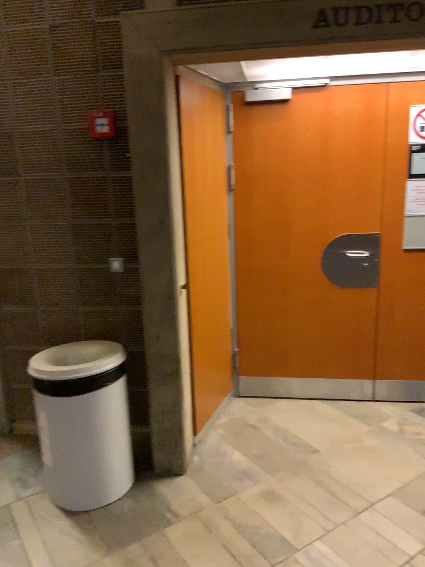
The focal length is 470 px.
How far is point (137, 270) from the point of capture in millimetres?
2629

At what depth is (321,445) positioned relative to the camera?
9.06 feet

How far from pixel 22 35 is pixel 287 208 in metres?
1.79

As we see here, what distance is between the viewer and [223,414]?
3.16 metres

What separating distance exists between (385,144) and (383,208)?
39 centimetres

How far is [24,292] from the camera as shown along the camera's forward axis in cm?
280

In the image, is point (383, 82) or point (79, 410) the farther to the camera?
point (383, 82)

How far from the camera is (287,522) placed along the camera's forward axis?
216 centimetres

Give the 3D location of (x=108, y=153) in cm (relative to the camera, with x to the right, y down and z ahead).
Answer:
(-55, -67, 255)

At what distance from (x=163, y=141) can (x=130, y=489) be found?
5.65 feet

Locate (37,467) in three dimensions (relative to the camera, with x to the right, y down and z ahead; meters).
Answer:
(-0.97, 1.06, 2.65)

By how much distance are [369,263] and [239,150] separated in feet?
3.61

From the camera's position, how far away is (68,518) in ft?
7.32

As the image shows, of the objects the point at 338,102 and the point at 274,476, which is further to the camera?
the point at 338,102

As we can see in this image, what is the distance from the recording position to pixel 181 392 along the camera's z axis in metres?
2.57

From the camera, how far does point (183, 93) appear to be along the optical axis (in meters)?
2.47

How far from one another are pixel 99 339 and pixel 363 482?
163cm

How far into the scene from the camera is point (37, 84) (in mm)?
2514

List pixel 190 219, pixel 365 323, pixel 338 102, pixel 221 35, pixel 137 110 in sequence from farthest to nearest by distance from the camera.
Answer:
pixel 365 323
pixel 338 102
pixel 190 219
pixel 137 110
pixel 221 35

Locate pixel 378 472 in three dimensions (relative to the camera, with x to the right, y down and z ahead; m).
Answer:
(0.88, 1.03, 2.50)

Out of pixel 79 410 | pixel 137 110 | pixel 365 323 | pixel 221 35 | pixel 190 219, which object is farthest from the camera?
pixel 365 323

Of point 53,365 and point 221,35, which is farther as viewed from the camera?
point 53,365

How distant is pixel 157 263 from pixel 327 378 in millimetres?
1657
